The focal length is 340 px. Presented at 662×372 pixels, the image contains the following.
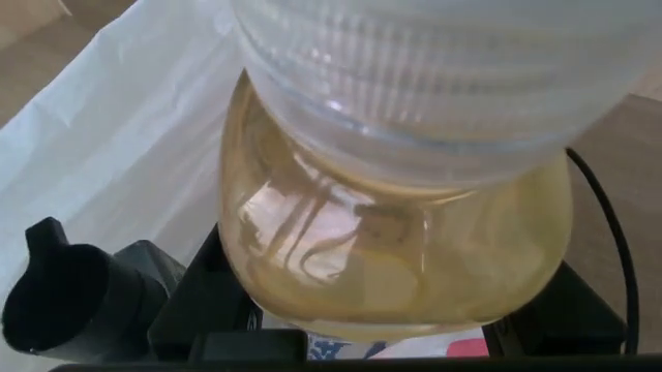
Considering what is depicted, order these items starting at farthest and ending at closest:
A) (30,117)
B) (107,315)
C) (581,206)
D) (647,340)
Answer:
(581,206) → (647,340) → (30,117) → (107,315)

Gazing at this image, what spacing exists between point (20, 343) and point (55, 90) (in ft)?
0.372

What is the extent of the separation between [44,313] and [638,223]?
12.64 inches

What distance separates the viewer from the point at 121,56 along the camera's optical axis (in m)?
0.172

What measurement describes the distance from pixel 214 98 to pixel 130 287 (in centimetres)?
13.2

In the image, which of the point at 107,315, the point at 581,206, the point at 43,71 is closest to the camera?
the point at 107,315

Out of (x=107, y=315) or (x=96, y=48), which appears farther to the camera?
(x=96, y=48)

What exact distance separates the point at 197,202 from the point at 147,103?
0.065 m

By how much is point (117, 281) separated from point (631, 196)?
1.039 ft

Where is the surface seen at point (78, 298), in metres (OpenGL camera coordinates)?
(-0.070, -0.032, -0.095)

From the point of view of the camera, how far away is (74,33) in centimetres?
48.0

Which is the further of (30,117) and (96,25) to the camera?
(96,25)

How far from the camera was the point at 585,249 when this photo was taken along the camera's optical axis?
0.712 feet

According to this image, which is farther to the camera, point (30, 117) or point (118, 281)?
point (30, 117)

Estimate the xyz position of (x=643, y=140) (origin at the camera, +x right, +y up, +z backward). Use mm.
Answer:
(262, 37, -270)

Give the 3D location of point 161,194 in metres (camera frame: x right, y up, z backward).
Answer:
(-0.099, -0.006, -0.204)

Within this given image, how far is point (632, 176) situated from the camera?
0.817 ft

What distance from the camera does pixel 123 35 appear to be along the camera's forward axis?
170mm

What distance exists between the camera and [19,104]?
15.72 inches

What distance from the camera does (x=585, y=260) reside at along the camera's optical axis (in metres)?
0.212

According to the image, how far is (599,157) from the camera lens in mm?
263

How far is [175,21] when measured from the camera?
0.606ft
